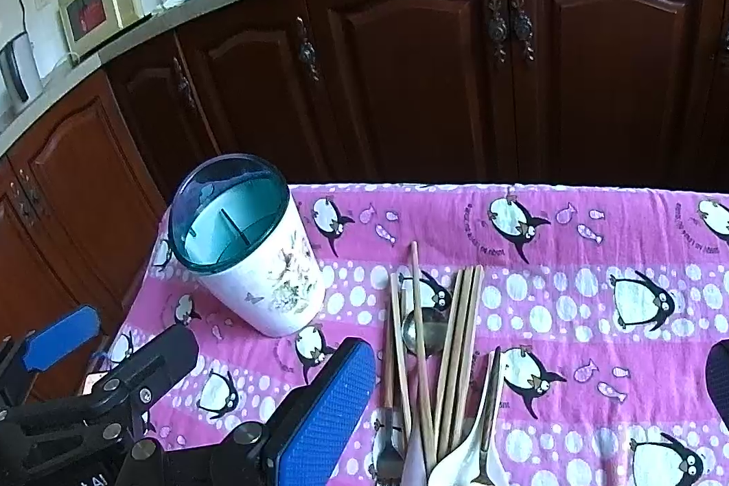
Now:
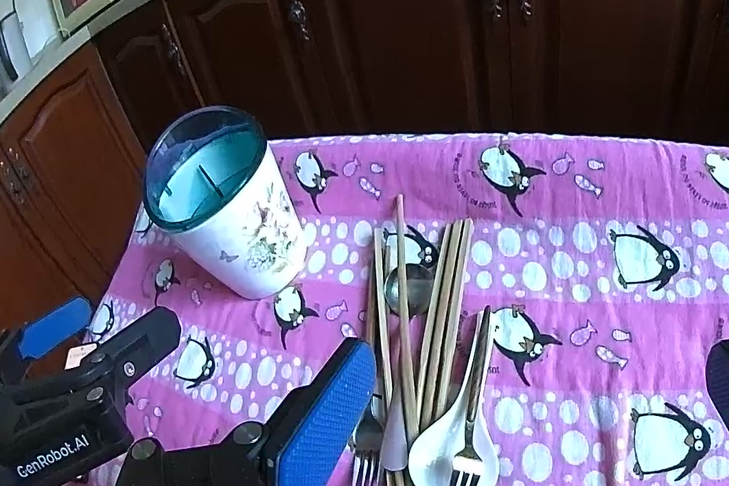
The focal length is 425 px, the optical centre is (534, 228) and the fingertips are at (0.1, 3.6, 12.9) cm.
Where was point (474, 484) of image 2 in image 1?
out of view
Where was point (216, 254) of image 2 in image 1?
[242, 295]
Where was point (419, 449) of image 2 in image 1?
[437, 477]
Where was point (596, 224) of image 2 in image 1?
[597, 270]
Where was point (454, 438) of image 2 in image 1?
[469, 467]
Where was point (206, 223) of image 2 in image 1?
[233, 268]
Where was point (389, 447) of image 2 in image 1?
[409, 475]
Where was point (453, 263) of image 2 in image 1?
[465, 306]
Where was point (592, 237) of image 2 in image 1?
[593, 282]
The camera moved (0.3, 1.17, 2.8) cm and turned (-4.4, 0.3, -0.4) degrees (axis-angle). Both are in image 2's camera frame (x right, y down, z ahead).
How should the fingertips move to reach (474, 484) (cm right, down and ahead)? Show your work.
Match in image 1: out of view, so can't triangulate
Estimated depth ~ 21.3 cm
Right of the camera ~ -3.5 cm
Down from the camera ~ 14.9 cm
From the fingertips = (right, down, depth) - fingertips = (-3.5, 14.9, 21.3) - (0.1, 3.6, 12.9) = (-3.6, 11.3, 8.4) cm
If I closed now, would that point be between the fingertips? no
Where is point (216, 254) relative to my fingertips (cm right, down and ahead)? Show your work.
Match in image 1: (242, 295)
Lens distortion: too large to triangulate
Estimated depth ~ 25.1 cm
Right of the camera ~ -23.7 cm
Down from the camera ~ 1.9 cm
From the fingertips = (right, down, depth) - fingertips = (-23.7, 1.9, 25.1) - (0.1, 3.6, 12.9) = (-23.8, -1.7, 12.2) cm
If I closed now, would that point be between the fingertips? no
